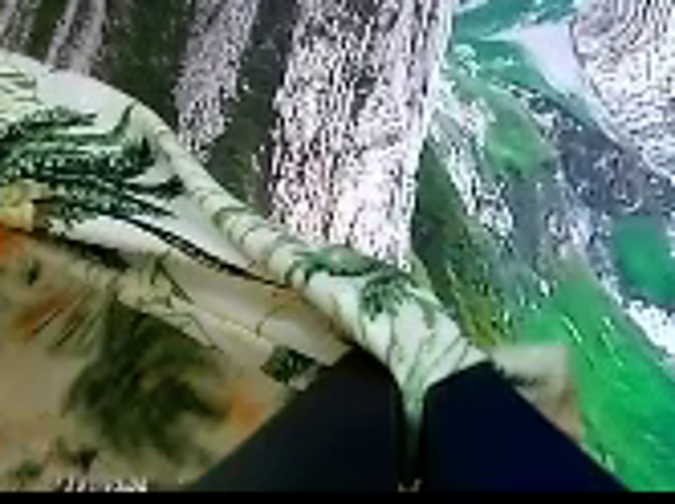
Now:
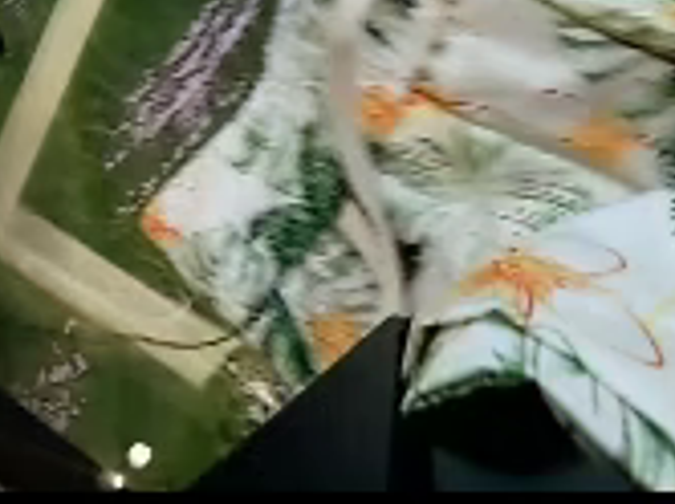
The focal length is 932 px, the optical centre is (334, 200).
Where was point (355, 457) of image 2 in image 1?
on the gripper
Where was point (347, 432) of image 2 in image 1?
on the gripper
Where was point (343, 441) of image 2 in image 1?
on the gripper
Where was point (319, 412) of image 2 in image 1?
on the gripper
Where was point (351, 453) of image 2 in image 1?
on the gripper
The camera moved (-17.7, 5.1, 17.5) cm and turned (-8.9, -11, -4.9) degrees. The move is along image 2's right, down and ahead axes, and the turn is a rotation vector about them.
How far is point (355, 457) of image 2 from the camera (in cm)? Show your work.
Match in image 1: it moves with the camera, so can't triangulate
Depth by eye ≈ 11.2 cm
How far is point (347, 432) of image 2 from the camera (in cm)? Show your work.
Match in image 1: it moves with the camera, so can't triangulate
Depth by eye ≈ 11.7 cm
